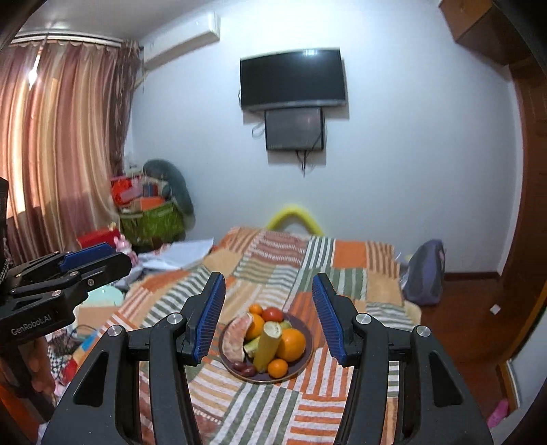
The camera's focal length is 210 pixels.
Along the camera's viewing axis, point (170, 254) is 105.2 centimeters out.
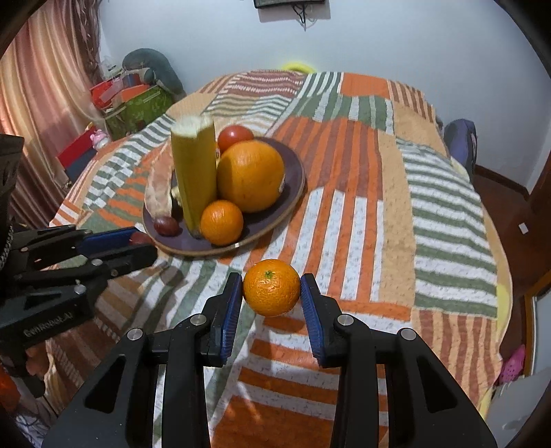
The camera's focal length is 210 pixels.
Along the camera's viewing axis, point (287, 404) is 10.9 centimeters out.
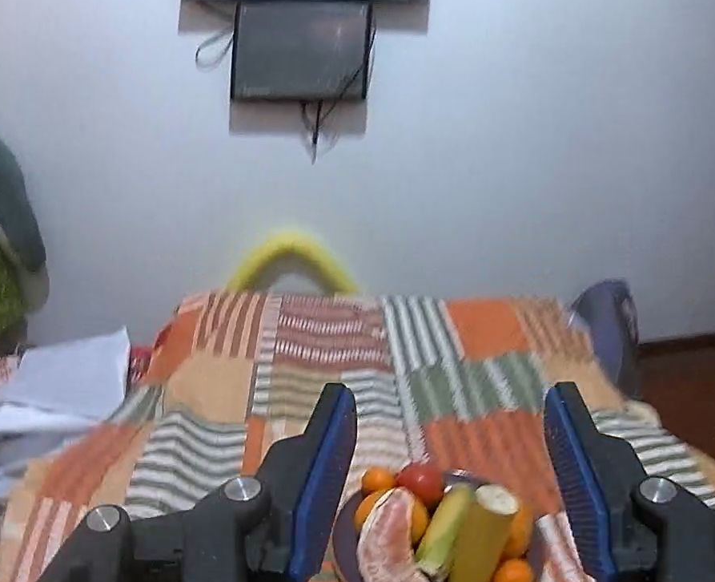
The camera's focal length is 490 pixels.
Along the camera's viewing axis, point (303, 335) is 75.2 centimeters out.
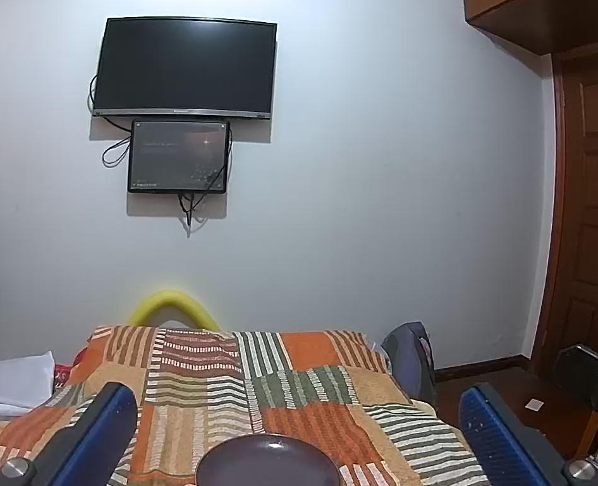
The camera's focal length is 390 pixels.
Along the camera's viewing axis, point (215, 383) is 72.3 centimeters out.
